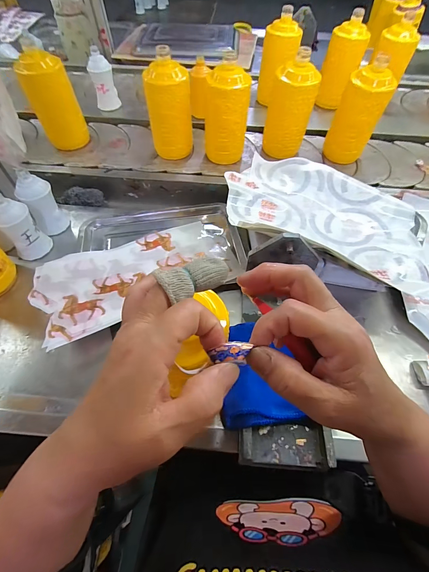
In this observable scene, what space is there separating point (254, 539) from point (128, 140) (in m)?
0.752

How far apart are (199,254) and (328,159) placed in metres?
0.404

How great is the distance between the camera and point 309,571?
195mm

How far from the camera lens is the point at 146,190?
0.581 m

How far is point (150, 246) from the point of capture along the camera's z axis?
1.671ft

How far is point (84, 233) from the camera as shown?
1.685 ft

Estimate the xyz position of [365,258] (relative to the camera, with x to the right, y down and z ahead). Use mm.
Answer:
(238, -43, 426)

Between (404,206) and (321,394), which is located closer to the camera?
(321,394)

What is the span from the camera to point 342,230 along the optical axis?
0.474 m

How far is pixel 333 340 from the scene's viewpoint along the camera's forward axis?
0.161m

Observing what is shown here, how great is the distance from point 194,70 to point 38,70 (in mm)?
314

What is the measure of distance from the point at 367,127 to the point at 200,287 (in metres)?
0.589

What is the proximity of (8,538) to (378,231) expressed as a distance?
1.871 feet

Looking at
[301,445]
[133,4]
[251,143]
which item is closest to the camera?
[301,445]

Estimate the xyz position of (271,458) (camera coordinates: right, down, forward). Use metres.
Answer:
(0.065, 0.197, 0.308)

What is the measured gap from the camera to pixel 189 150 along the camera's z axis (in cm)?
62.6

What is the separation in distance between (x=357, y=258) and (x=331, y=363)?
1.027 feet

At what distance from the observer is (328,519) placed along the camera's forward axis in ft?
0.847

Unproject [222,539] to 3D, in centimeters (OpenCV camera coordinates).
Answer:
(0.7, 22.4, 23.8)

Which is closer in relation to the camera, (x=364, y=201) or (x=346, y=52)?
(x=364, y=201)

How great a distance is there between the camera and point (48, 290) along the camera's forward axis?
42.2 cm

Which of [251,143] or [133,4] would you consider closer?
[251,143]

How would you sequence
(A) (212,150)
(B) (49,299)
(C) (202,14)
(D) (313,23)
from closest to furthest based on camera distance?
1. (B) (49,299)
2. (A) (212,150)
3. (D) (313,23)
4. (C) (202,14)
